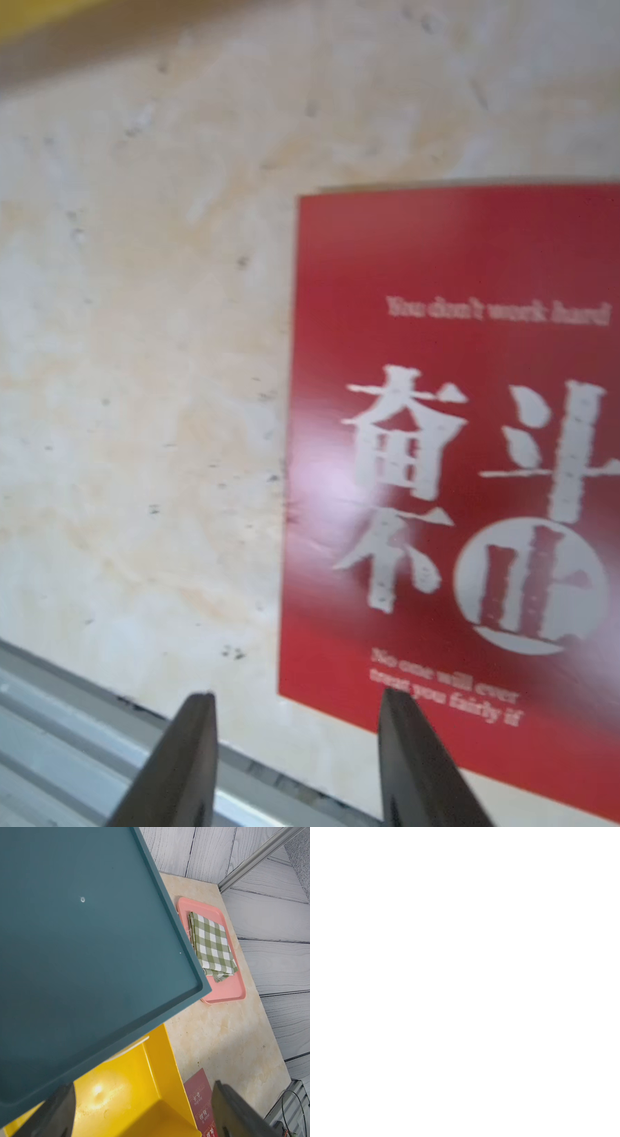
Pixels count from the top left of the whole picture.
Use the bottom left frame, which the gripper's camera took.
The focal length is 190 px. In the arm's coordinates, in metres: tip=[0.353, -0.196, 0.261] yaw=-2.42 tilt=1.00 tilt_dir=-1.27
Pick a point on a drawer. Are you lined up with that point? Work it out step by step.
Drawer: at (124, 1096)
Going straight down, the gripper lands at: (112, 1084)
Gap right in the image ≈ 0.103 m
Gap up in the image ≈ -0.030 m
Image right, in the arm's axes = (cos(yaw), sin(yaw)) = (cos(-2.42), sin(-2.42)) = (-0.751, -0.661)
Image up, in the arm's axes = (-sin(yaw), cos(yaw)) = (0.661, -0.751)
Move = gap right × image right + gap up × image up = 0.103 × (-0.751, -0.661) + (-0.030) × (0.661, -0.751) = (-0.097, -0.046) m
Goal = tip + move = (0.353, -0.196) + (-0.097, -0.046) = (0.256, -0.242) m
Length of the move = √((-0.097)² + (-0.046)²) = 0.107 m
Lined up (within 0.02 m)? 0.107 ≥ 0.02, so no
